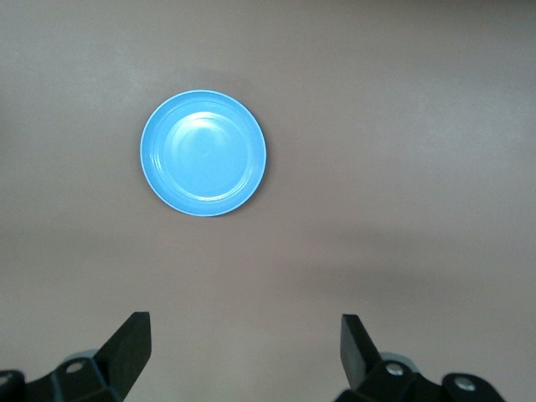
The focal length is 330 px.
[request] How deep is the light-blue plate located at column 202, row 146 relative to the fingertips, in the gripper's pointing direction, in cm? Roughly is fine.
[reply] 38cm.
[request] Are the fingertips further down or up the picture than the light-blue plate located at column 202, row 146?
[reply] Down.
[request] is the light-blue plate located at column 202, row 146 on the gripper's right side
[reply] Nope.
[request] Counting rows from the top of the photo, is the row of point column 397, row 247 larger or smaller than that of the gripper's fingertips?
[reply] Smaller.
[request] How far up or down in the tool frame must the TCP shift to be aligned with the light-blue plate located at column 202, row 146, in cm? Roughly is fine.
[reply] Up: 11cm.
